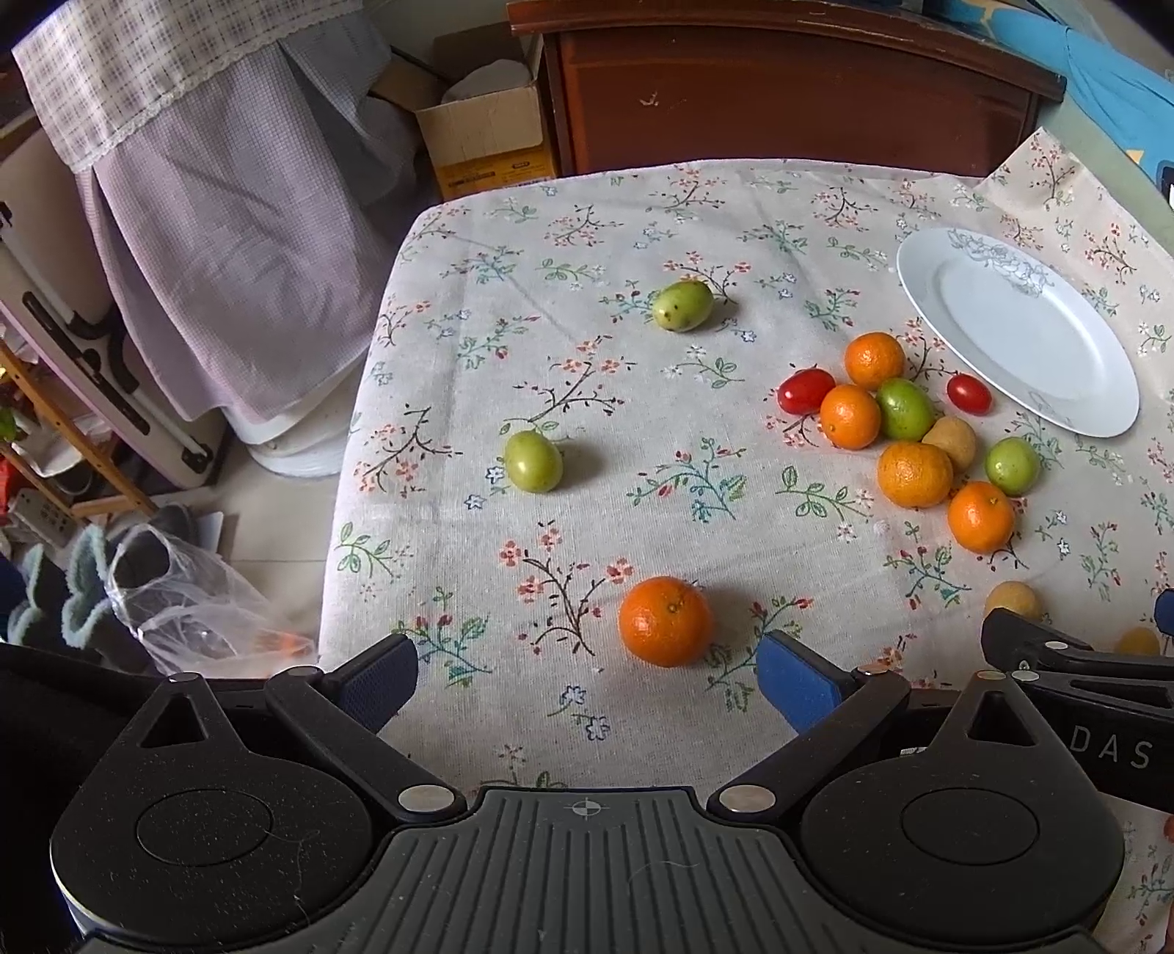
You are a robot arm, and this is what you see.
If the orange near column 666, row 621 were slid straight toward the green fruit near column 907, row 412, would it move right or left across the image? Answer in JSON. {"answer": "right"}
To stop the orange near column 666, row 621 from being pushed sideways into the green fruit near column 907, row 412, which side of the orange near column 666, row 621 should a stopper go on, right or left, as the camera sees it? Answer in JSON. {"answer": "right"}
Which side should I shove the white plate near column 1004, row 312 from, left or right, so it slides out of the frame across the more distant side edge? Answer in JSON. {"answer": "right"}
